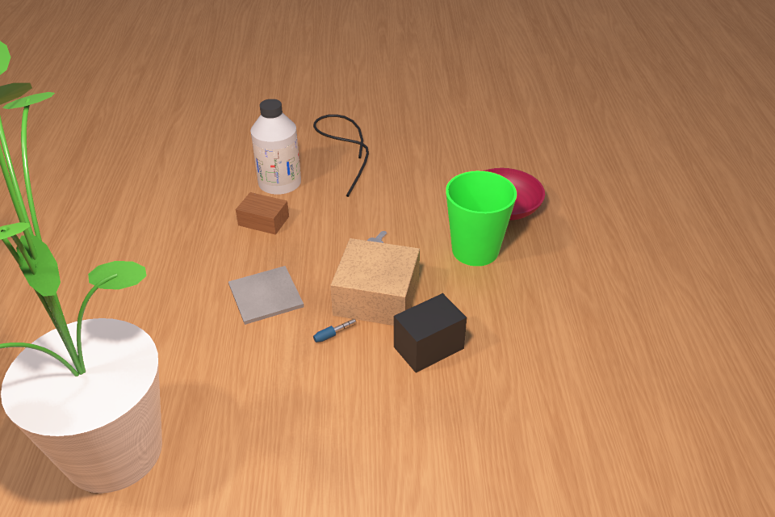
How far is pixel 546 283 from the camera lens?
0.961 meters

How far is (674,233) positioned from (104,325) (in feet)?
2.411

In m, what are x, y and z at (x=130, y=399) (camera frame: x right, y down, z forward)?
(-0.228, 0.125, 0.672)

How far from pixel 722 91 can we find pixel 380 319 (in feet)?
2.644

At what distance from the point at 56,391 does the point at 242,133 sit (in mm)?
633

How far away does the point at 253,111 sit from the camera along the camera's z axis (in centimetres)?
127.2

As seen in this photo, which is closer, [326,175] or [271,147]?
[271,147]

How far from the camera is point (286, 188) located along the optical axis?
1.098 m

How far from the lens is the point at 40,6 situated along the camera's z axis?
1591 millimetres

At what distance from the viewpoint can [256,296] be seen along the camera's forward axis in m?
0.936

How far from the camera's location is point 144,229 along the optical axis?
3.420ft

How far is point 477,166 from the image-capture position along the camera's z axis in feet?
3.783

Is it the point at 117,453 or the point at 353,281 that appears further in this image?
the point at 353,281

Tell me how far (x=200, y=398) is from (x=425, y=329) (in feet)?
0.840

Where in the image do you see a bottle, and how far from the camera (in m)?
(275, 149), 1.051 m

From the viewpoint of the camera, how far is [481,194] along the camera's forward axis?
38.98 inches

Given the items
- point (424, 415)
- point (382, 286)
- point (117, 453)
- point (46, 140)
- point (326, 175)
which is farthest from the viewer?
point (46, 140)

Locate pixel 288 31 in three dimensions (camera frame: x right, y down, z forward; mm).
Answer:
(-195, -449, 1499)
